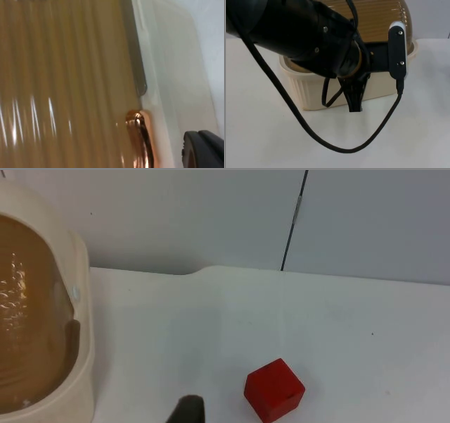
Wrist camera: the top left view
Measured from the camera, the spot at [208, 59] is 0.233m away.
As for the spot at [214, 48] and the spot at [191, 137], the farther away is the spot at [214, 48].
The spot at [214, 29] is at a depth of 0.226m.
Seen from the camera, the spot at [189, 37] lies at a depth of 0.242m.
In camera coordinates, the spot at [200, 50] has a depth of 0.241m.
The direct distance between the spot at [214, 48] and the spot at [189, 37] works out to 0.030m.
The camera is separated from the spot at [208, 52] by 0.232m.
